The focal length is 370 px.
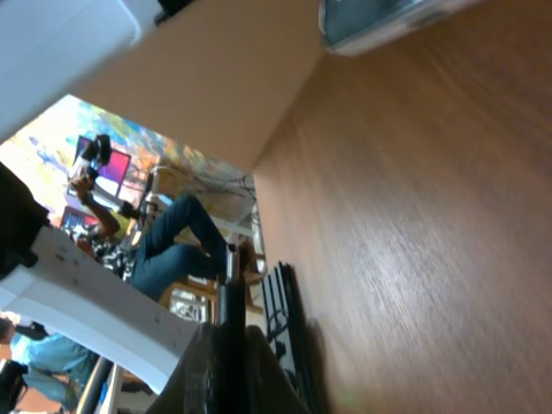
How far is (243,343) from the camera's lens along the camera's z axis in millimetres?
84

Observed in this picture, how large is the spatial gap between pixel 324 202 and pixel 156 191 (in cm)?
184.8

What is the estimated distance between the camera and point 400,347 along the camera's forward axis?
1.191 ft

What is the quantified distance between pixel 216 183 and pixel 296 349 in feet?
7.306

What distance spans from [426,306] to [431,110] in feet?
0.703

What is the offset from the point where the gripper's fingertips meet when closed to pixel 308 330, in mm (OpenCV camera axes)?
(51, 126, 396)

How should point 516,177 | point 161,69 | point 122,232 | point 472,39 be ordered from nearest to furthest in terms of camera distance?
point 516,177
point 472,39
point 161,69
point 122,232

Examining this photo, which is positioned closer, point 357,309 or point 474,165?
point 474,165

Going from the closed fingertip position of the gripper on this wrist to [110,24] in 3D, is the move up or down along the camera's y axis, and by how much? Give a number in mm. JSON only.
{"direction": "up", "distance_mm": 133}

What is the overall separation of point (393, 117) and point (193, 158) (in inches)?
84.67

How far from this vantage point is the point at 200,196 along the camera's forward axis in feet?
8.128

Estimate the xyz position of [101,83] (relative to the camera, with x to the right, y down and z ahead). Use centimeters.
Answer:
(-31.9, -22.7, 65.2)

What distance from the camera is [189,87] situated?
2.304 ft

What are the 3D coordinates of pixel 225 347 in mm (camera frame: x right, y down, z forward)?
(-11, 30, 80)

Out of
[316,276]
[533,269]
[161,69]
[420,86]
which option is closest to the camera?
[533,269]

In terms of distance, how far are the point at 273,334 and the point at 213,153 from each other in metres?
0.437

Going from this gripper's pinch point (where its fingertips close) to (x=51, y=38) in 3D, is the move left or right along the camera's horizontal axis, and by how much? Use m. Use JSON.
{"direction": "left", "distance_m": 0.111}

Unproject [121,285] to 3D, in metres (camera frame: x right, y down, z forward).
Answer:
(-0.140, 0.071, 0.325)

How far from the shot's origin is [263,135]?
812mm

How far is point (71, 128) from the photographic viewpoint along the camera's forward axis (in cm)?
222.1

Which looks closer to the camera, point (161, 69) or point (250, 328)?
point (250, 328)

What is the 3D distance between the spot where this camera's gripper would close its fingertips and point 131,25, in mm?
180

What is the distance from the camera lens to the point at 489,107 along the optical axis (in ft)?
1.210

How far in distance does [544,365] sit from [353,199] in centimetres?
27.2

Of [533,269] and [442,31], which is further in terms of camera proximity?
[442,31]

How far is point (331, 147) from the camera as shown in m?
0.591

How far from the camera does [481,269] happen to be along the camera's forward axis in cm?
32.3
